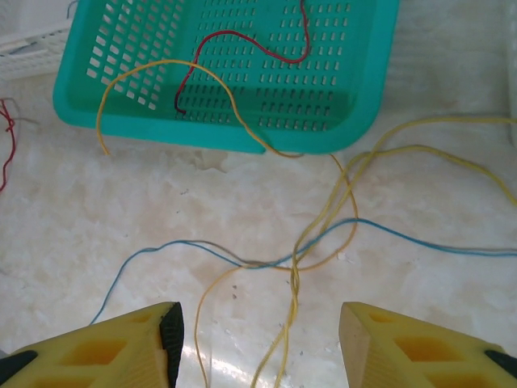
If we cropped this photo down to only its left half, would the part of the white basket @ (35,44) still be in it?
Yes

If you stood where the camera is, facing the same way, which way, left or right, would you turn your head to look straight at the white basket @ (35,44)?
Left

